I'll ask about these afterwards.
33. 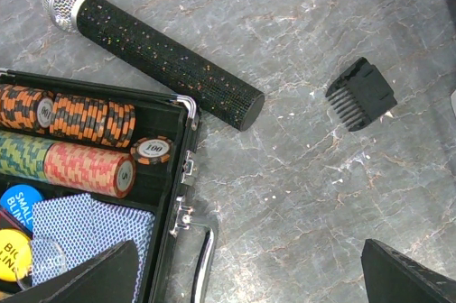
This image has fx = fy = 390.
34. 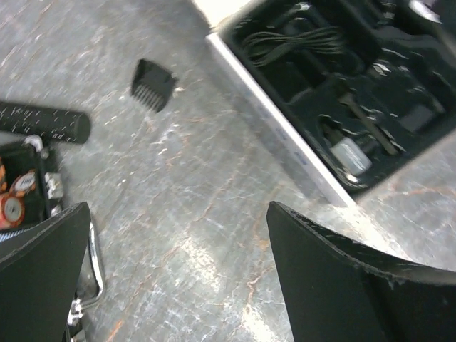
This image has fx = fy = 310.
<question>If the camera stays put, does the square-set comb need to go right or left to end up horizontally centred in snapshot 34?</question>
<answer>Right</answer>
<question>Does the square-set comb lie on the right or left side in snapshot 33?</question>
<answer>Right</answer>
